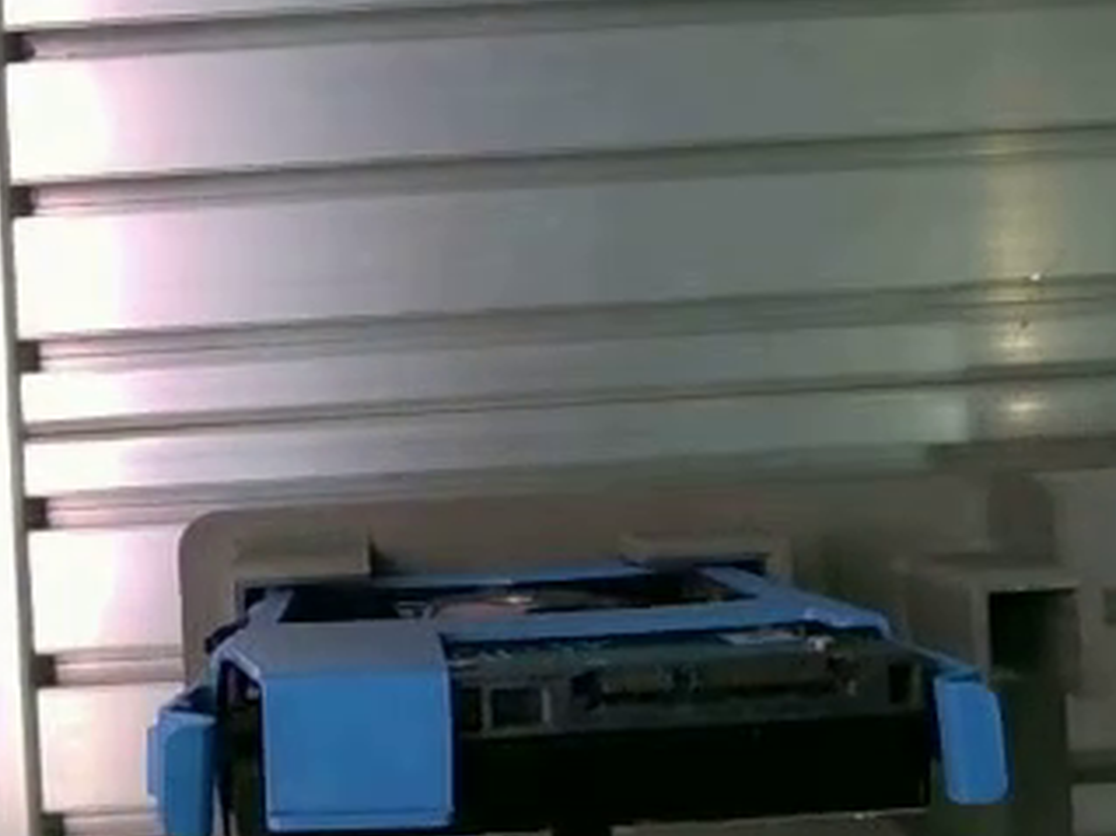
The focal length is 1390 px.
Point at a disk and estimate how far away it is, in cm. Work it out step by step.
Location: (582, 711)
Edge pixels: (155, 721), (983, 678)
Span in the image = √((983 - 155)² + (721 - 678)²) = 829 px
Real span ≈ 11.5 cm
Distance from the camera = focal length × real span / span in the image = 1390 × 11.5 / 829 = 19.3 cm
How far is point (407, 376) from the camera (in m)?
0.35
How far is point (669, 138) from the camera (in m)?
0.35
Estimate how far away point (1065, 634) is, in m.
0.31
